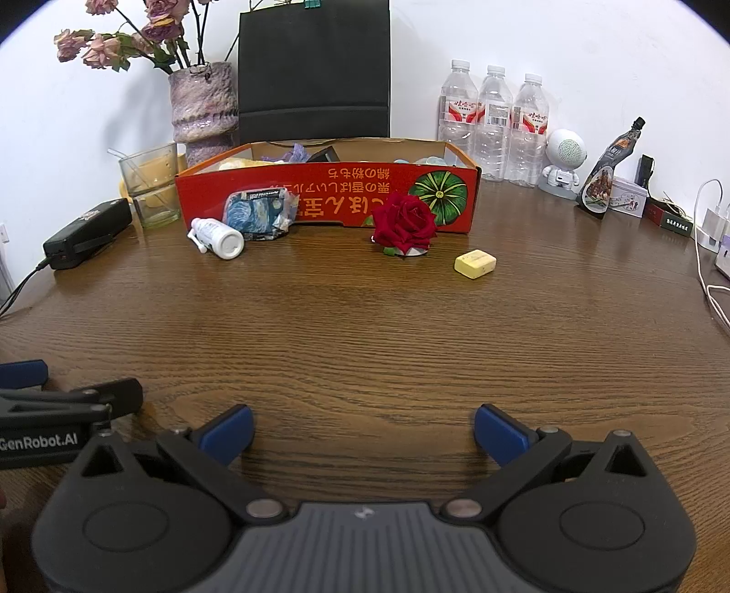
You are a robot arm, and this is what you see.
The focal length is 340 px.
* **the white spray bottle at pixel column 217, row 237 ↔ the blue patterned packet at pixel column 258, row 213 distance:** 0.051 m
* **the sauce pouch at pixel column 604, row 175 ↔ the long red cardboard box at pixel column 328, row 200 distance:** 0.448 m
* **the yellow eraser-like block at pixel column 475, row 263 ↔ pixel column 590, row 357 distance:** 0.115 m
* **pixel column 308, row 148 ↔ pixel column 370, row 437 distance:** 0.477 m
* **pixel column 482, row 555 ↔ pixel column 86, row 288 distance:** 0.385 m
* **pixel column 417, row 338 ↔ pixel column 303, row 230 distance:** 0.195 m
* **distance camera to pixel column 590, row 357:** 0.188 m
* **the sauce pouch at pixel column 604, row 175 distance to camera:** 0.409 m
